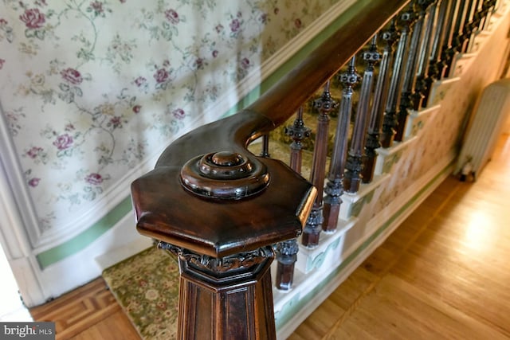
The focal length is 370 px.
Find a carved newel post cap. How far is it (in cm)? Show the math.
Pixel: (221, 195)
Edge pixels: (131, 190), (313, 198)
Span in pixels = √((313 - 131)² + (198 - 190)²) = 182 px
Actual span ≈ 25.0 cm
Distance = focal length · actual span / span in pixels = 370 · 25.0 / 182 = 50.8 cm
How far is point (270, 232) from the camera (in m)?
0.48
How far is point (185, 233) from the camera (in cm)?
47.0
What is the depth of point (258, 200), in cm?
50.3
